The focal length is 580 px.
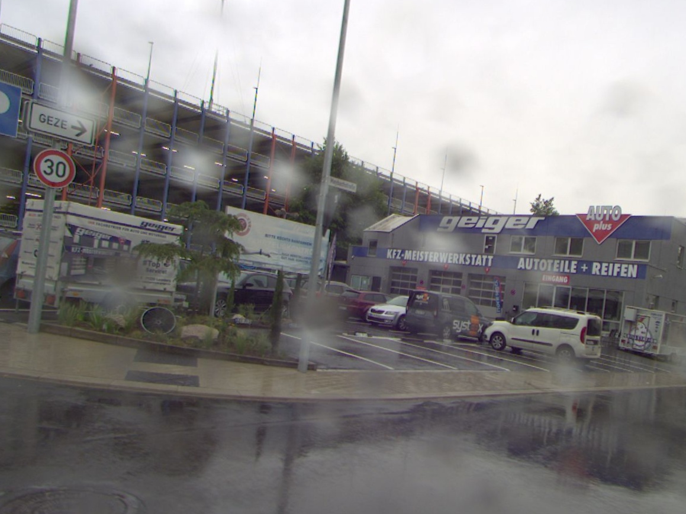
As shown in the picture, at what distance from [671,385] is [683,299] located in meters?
26.9

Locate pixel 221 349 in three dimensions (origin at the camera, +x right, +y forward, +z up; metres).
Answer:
(-2.06, 10.18, -1.54)

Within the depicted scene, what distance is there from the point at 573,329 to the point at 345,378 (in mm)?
12561

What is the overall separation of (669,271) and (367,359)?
34.2 metres

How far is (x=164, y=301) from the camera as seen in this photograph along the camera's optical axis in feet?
42.1

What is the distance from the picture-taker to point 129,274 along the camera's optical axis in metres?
12.1

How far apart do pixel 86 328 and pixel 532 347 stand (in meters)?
15.6

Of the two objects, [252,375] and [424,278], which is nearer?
[252,375]

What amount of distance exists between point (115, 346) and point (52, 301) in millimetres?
2052

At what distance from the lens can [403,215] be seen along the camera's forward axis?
221ft

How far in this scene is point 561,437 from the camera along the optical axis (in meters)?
38.1

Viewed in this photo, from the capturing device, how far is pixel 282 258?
53.9ft

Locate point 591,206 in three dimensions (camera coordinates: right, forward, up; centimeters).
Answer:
(1876, 4294, 371)

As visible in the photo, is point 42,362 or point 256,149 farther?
point 256,149

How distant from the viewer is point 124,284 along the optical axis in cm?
1207

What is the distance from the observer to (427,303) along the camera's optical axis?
22.4 metres

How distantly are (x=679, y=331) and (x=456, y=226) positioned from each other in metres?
22.5

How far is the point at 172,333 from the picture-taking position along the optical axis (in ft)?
34.5

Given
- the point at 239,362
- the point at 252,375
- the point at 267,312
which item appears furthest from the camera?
the point at 267,312

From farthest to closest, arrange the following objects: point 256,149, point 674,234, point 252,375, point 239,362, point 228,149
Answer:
point 256,149 → point 228,149 → point 674,234 → point 239,362 → point 252,375

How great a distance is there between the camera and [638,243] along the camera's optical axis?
4442 centimetres

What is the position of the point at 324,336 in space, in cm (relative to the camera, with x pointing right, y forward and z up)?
(-53, 1692, -222)

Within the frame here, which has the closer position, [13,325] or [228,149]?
[13,325]
